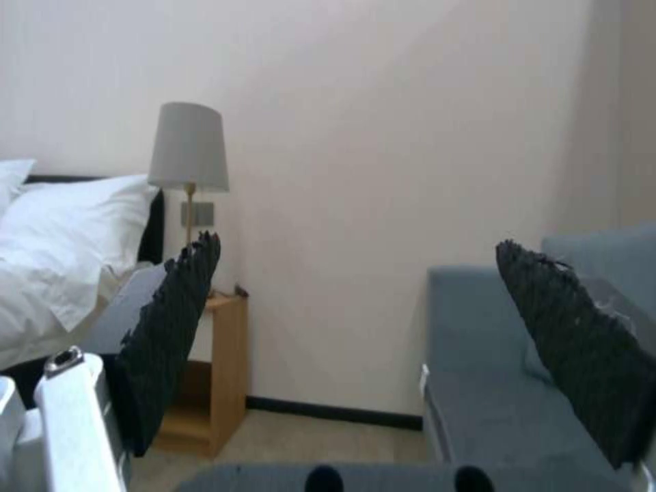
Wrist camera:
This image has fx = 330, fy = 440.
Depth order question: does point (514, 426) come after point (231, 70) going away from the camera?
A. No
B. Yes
A.
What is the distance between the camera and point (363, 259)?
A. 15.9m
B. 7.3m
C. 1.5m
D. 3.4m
C.
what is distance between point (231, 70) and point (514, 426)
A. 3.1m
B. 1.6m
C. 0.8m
B.
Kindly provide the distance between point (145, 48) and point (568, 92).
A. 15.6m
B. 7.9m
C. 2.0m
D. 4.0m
C.
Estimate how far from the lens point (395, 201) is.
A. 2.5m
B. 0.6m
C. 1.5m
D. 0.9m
C.
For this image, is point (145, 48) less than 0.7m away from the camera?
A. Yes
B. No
B.
